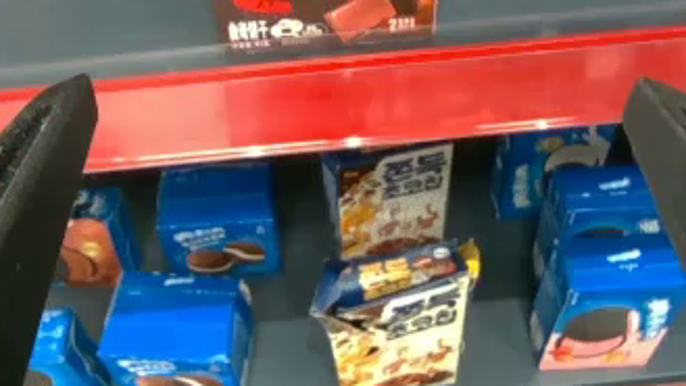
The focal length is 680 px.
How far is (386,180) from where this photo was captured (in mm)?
592

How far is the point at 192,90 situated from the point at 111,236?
409mm

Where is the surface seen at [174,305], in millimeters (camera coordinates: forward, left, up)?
(572, 142, -93)

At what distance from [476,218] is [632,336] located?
0.183 metres

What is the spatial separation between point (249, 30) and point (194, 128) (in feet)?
0.157

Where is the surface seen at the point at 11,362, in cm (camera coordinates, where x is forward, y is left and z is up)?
(8.9, 4.3, -2.2)

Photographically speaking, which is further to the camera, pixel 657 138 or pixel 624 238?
pixel 624 238

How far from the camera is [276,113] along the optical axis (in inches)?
11.25

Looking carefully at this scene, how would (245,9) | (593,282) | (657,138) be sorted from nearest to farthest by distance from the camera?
(657,138) → (245,9) → (593,282)

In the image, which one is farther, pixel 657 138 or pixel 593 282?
pixel 593 282

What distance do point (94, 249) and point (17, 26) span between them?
38.8cm

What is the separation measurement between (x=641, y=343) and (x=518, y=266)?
0.128 metres

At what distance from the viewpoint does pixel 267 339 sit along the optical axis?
2.081ft

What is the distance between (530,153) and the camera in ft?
2.102

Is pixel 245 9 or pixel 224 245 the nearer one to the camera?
pixel 245 9

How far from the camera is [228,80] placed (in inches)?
10.74

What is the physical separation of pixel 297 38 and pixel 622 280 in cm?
36.5

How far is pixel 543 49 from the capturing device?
0.916ft

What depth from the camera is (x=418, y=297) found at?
50.6 cm

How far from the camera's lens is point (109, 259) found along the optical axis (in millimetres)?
663

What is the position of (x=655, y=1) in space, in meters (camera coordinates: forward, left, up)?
(0.289, -0.132, 0.082)

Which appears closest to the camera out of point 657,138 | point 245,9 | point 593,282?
point 657,138

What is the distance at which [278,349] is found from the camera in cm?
63.0
